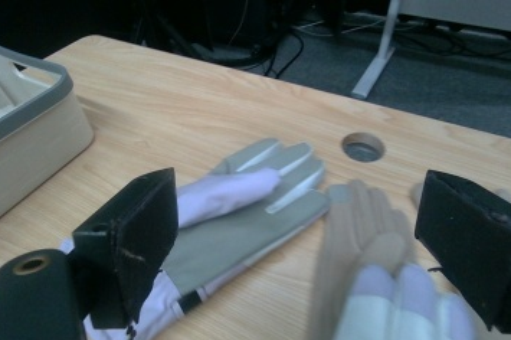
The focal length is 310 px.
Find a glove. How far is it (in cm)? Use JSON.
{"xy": [222, 244], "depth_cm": 25.9}
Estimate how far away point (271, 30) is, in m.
1.655
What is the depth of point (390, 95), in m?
1.412
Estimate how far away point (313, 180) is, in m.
0.306
